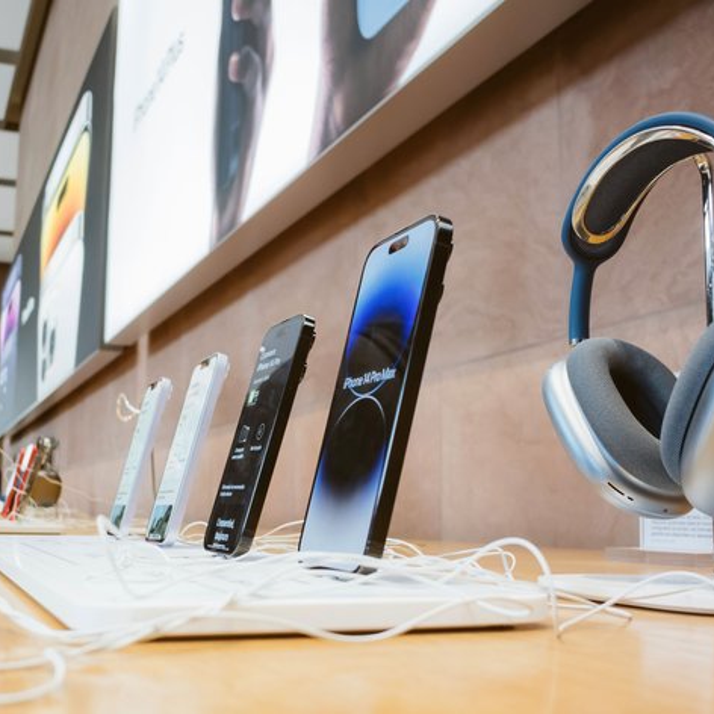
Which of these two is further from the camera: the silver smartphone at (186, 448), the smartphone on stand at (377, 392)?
The silver smartphone.
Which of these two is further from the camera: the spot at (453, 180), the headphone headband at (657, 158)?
The spot at (453, 180).
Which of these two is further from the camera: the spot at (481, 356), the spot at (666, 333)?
The spot at (481, 356).
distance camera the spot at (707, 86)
30.7 inches.
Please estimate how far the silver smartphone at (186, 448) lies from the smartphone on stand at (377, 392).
10.6 inches.
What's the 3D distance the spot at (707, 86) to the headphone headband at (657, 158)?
6.9 inches.
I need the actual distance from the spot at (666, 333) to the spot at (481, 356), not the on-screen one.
8.0 inches.
